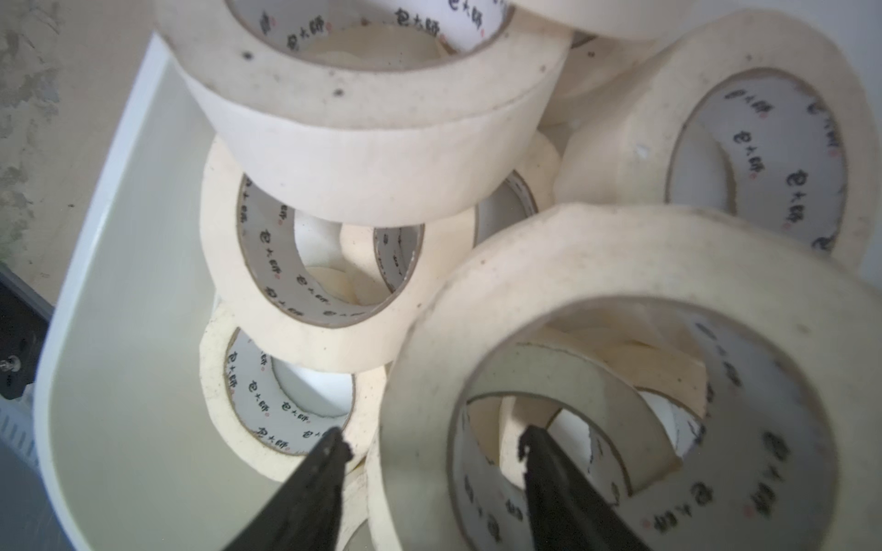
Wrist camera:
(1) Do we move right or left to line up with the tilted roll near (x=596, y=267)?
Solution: Right, I think.
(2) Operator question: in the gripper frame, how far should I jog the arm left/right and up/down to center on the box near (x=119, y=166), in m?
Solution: Go 0.125 m left and 0.068 m up.
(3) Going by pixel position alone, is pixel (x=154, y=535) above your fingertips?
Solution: No.
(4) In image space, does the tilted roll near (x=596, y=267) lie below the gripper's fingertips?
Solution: No.
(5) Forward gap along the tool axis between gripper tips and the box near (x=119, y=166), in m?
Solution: 0.062 m forward.
